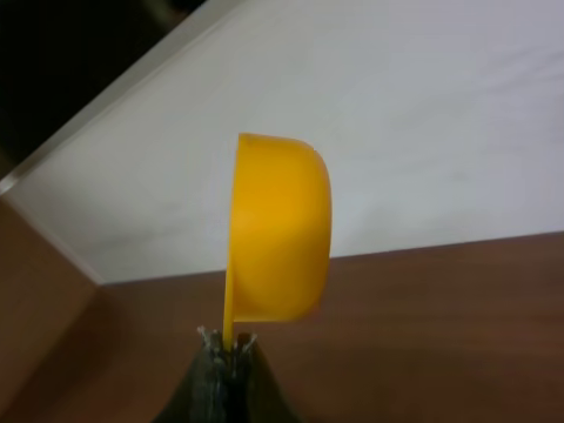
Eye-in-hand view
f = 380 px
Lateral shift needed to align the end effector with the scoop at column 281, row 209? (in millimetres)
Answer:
right: 12
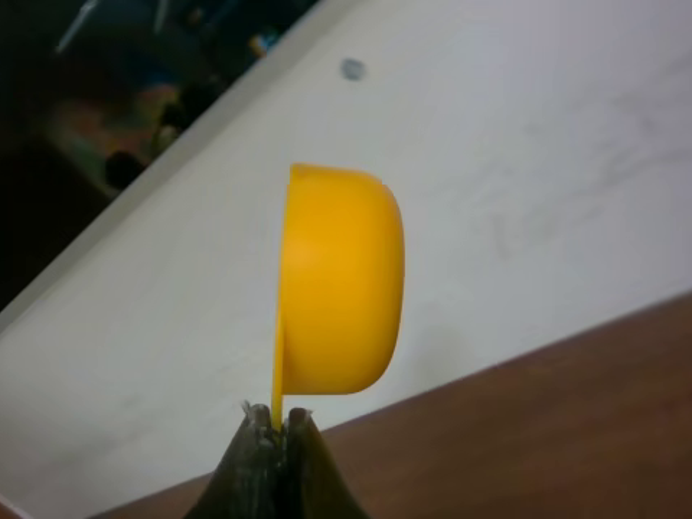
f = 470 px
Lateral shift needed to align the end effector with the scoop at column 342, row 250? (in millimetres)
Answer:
right: 12
